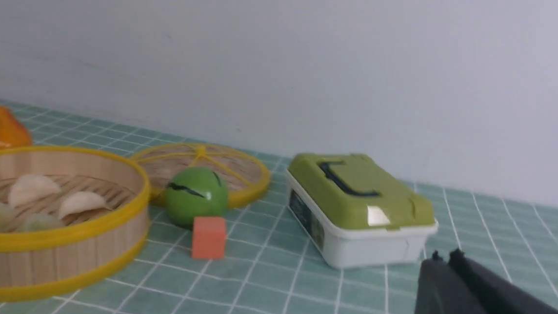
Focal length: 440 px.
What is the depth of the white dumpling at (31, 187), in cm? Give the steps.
Real size ≈ 3.0 cm
Edge pixels: (27, 175), (35, 200)
Size in pixels = √((35 − 27)² + (200 − 175)²) = 26 px
Depth = focal length × real size / size in pixels = 440 × 3.0 / 26 = 50.8 cm
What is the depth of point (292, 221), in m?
0.586
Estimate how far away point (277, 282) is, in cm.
46.3
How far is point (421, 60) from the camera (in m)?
0.695
